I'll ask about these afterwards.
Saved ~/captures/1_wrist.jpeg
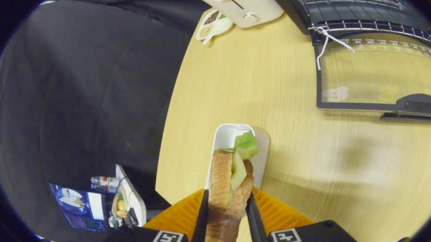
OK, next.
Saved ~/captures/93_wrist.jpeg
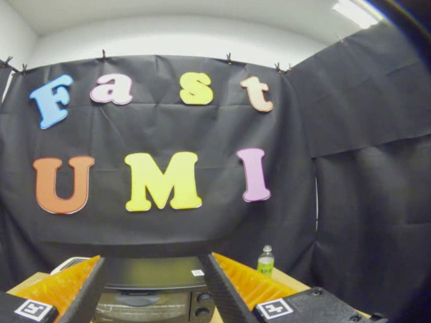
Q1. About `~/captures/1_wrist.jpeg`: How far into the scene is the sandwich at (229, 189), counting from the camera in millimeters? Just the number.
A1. 109

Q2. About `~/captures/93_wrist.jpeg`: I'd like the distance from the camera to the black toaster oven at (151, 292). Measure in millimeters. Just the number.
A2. 366

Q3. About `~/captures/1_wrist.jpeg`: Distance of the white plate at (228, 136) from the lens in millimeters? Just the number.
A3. 246

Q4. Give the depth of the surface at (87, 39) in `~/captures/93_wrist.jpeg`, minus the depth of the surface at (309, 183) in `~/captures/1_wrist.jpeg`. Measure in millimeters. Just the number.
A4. 921

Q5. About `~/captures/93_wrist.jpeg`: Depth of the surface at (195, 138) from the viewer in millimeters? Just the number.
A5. 1050

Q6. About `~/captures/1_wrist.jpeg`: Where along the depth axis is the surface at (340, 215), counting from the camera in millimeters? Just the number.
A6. 118

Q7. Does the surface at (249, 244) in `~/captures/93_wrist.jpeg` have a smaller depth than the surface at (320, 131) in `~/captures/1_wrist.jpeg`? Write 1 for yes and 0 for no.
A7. 0

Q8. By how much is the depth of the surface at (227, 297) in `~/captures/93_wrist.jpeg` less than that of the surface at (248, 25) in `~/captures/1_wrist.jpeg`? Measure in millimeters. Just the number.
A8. 202

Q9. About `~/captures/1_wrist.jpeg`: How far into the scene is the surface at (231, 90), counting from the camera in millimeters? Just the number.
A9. 303

